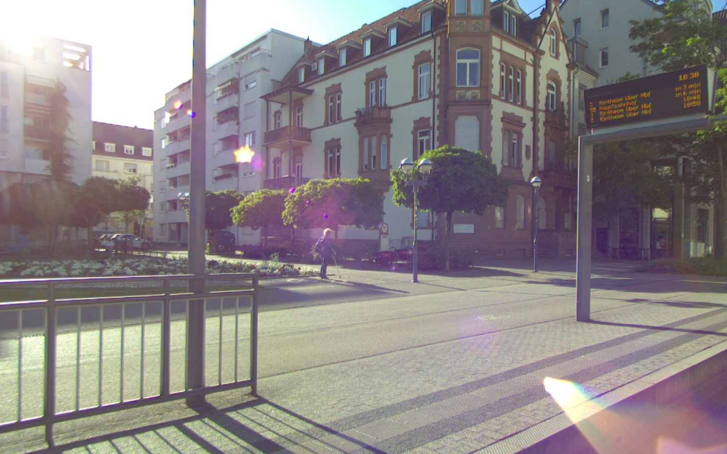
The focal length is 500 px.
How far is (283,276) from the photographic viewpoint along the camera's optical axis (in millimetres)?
16546

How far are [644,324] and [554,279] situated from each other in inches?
410

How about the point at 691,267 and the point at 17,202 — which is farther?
the point at 17,202

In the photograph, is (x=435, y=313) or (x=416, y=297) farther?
(x=416, y=297)

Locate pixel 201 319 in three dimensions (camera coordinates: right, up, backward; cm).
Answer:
(-289, -159, -890)

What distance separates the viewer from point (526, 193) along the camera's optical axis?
3296cm

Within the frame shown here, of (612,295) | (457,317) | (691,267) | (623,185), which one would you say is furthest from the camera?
(623,185)

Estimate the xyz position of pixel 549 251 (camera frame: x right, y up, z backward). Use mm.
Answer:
(12016, -1562, -32385)

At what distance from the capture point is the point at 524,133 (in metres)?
32.4

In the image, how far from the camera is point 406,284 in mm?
15008

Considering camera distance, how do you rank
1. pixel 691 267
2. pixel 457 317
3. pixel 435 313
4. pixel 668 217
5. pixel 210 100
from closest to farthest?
pixel 210 100
pixel 457 317
pixel 435 313
pixel 691 267
pixel 668 217

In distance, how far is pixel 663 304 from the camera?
9.49 m

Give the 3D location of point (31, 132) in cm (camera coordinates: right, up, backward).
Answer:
(-2898, 791, -4365)

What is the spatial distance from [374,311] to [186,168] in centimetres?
5461

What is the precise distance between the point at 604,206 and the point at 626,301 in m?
25.6

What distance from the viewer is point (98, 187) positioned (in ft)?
98.1

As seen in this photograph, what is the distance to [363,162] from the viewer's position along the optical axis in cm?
3506

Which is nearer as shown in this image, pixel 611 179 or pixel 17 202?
pixel 611 179

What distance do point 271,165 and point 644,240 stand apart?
30.8 metres

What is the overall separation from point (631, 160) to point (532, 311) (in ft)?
88.5

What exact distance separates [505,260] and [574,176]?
11.3m

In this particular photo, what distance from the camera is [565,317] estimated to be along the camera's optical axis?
26.1 ft

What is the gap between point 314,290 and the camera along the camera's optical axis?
1296 centimetres
